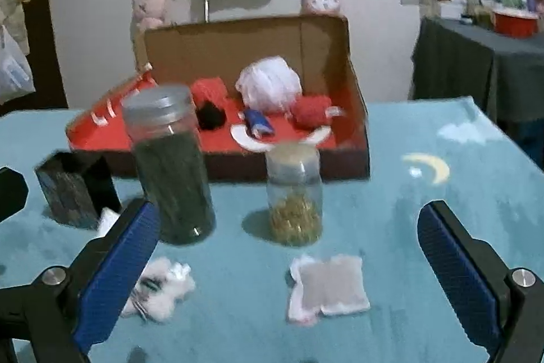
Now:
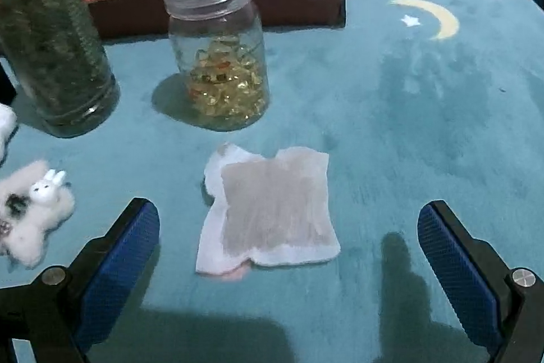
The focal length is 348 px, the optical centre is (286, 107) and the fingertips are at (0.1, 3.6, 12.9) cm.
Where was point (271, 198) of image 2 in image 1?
[330, 280]
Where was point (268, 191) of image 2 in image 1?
[328, 277]
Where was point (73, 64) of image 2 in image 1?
[194, 199]
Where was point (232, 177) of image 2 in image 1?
[305, 270]
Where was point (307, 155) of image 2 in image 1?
[349, 259]
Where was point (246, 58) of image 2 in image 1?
[312, 204]
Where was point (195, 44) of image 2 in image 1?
[278, 193]
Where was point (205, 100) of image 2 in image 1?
[285, 227]
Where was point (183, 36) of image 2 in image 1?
[273, 188]
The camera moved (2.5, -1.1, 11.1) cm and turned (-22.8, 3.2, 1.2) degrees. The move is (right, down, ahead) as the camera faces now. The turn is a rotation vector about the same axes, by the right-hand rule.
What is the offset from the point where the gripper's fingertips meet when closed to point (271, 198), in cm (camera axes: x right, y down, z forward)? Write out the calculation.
Same point in image 1: (330, 280)
Lens distortion: too large to triangulate
Depth by eye ≈ 13.2 cm
Right of the camera = (x − centre x) × depth ÷ focal length = (271 − 286) × 13.2 ÷ 348 = -0.6 cm
Down from the camera = (y − centre y) × depth ÷ focal length = (198 − 107) × 13.2 ÷ 348 = 3.5 cm
Offset = (right, down, depth) − fingertips = (-0.6, 3.5, 13.2) − (0.1, 3.6, 12.9) = (-0.7, -0.1, 0.3) cm
Would the fingertips close on that exact spot? yes
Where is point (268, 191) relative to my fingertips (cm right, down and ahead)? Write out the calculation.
Same point in image 1: (328, 277)
Lens distortion: too large to triangulate
Depth by eye ≈ 13.5 cm
Right of the camera = (x − centre x) × depth ÷ focal length = (268 − 286) × 13.5 ÷ 348 = -0.7 cm
Down from the camera = (y − centre y) × depth ÷ focal length = (191 − 107) × 13.5 ÷ 348 = 3.3 cm
Offset = (right, down, depth) − fingertips = (-0.7, 3.3, 13.5) − (0.1, 3.6, 12.9) = (-0.8, -0.3, 0.6) cm
Would the fingertips close on that exact spot? maybe
